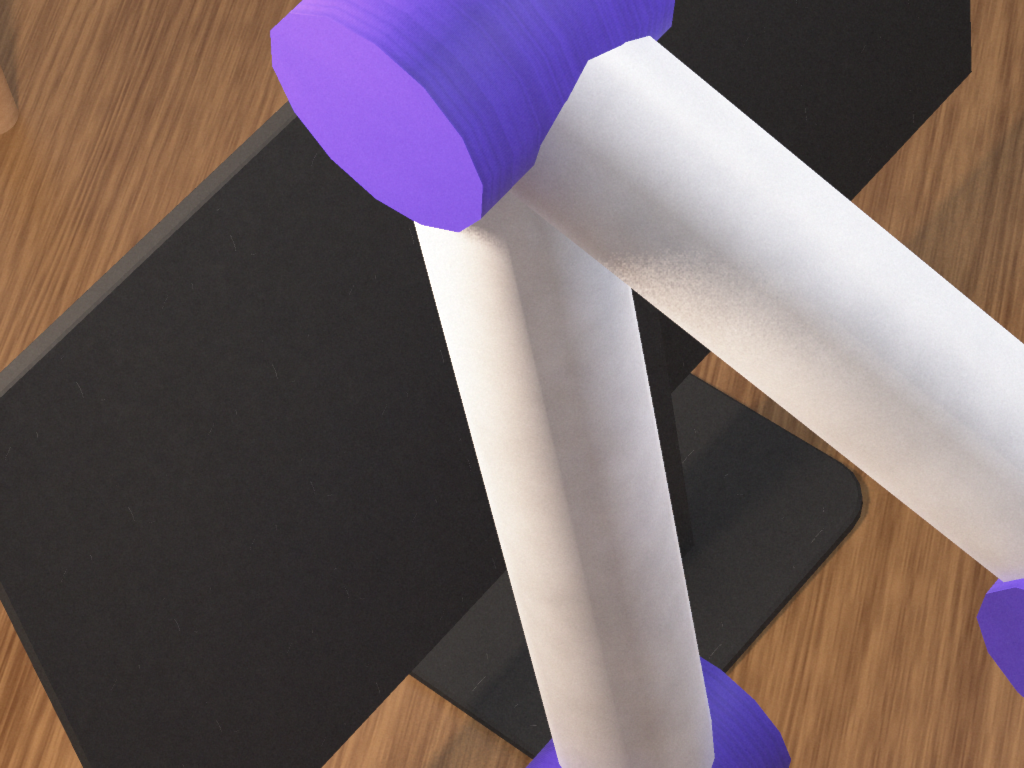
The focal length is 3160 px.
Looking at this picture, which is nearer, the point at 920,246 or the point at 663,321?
the point at 663,321

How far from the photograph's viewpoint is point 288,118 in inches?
45.92

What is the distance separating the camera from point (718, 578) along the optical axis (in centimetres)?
155.7

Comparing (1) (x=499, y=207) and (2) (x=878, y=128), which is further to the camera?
(2) (x=878, y=128)

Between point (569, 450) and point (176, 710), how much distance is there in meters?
0.33

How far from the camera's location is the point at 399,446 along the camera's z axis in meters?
1.35

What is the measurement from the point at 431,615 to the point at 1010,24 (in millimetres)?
536

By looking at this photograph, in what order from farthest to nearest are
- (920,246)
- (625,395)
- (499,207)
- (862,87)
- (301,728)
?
(920,246) > (862,87) > (301,728) > (625,395) > (499,207)

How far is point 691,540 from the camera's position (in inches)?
61.60

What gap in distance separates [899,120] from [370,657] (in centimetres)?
39.7

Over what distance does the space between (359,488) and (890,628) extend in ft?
1.08

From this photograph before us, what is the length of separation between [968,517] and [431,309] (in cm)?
39.0

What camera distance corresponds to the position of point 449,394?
135.9cm

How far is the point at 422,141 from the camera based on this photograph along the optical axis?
896 mm

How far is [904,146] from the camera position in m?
1.71

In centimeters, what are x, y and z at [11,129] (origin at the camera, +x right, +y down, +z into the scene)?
(-28.6, -14.5, 180.7)

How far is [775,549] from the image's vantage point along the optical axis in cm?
156.3

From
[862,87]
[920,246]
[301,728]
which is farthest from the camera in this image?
[920,246]

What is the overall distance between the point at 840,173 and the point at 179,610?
455 millimetres

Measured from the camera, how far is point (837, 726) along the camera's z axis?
1512 mm

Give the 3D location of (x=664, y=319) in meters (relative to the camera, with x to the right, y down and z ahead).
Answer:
(0.072, -0.030, 1.485)

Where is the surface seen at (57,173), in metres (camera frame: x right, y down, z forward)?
(-0.256, -0.119, 1.783)

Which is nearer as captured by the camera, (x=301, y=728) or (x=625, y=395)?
(x=625, y=395)
